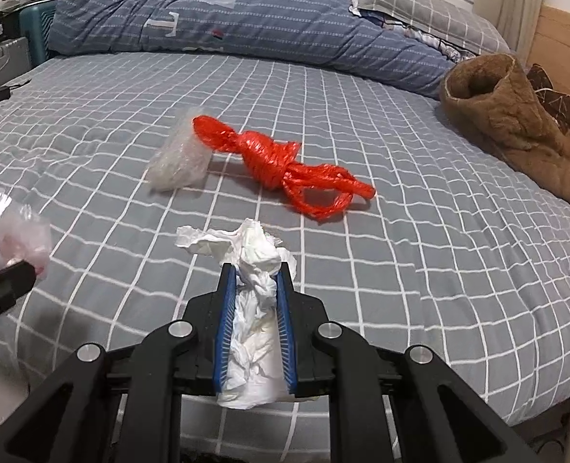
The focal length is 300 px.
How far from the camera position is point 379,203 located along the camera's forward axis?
1.192 ft

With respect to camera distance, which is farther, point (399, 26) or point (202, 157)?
point (399, 26)

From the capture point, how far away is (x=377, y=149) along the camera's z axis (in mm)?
472

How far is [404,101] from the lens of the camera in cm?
75.3

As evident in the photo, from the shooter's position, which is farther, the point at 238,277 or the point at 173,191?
the point at 173,191

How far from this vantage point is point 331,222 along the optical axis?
32.7cm

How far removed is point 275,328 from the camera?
109 mm

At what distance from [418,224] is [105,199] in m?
0.377

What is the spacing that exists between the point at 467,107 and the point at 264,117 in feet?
1.611

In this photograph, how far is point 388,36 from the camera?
2.479 ft

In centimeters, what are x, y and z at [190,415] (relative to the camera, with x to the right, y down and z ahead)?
(-6.4, 13.7, 17.9)

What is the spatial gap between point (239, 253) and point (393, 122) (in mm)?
608

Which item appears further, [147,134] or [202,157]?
[147,134]

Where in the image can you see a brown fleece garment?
(507, 113)

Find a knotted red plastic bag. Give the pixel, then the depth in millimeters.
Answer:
(280, 171), 317 millimeters

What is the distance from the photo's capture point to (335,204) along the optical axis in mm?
318

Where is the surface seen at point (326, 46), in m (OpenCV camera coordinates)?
(0.136, -0.553, 0.767)

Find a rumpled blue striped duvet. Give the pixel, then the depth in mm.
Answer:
(231, 17), 715 mm

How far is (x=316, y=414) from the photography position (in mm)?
187

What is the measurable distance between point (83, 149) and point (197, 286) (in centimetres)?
29.7

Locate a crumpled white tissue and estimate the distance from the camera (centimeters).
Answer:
(251, 301), 10.9 centimeters
